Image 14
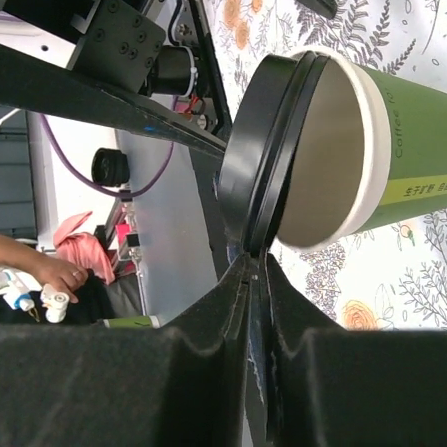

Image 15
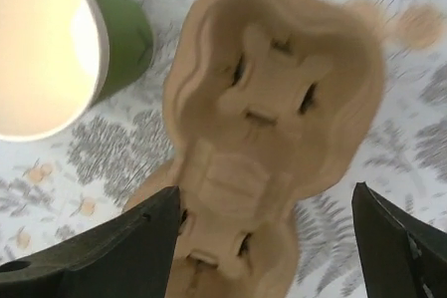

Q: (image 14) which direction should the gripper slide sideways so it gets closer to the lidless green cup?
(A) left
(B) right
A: B
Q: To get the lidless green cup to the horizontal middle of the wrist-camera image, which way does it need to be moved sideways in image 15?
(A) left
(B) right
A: B
